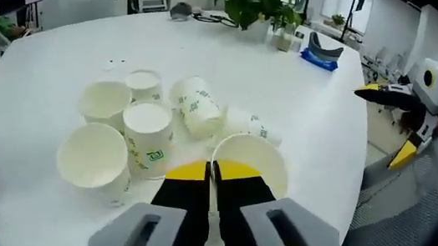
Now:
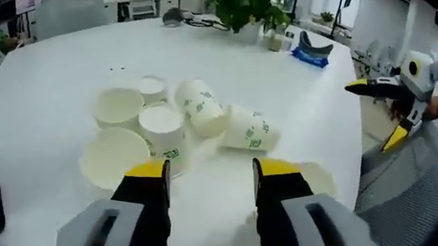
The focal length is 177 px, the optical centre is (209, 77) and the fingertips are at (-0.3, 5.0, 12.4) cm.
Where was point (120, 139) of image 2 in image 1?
[100, 136]
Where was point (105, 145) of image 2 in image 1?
[84, 142]
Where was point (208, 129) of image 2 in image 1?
[200, 131]
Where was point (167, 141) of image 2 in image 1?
[151, 141]
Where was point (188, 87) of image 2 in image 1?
[185, 85]
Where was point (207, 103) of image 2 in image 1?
[202, 103]
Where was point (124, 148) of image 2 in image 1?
[103, 147]
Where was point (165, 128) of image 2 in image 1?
[149, 127]
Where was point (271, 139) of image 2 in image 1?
[267, 146]
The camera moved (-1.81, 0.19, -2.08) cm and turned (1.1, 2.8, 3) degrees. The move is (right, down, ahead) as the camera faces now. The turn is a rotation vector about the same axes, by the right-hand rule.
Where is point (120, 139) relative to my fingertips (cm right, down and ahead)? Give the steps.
In image 1: (100, 136)
Lens distortion: too large to triangulate
Depth ≈ 16.0 cm
Right of the camera ≈ -9.3 cm
Down from the camera ≈ 6.5 cm
From the fingertips = (right, down, depth) − fingertips = (-9.3, 6.5, 16.0) − (-0.3, 5.0, 12.4) = (-9.0, 1.5, 3.6) cm
Would the fingertips close on that exact spot? no
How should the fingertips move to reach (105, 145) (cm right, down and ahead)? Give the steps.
In image 1: (84, 142)
Lens distortion: too large to triangulate
Depth ≈ 15.0 cm
Right of the camera ≈ -10.7 cm
Down from the camera ≈ 7.1 cm
From the fingertips = (right, down, depth) − fingertips = (-10.7, 7.1, 15.0) − (-0.3, 5.0, 12.4) = (-10.4, 2.1, 2.6) cm
Would the fingertips close on that exact spot? no
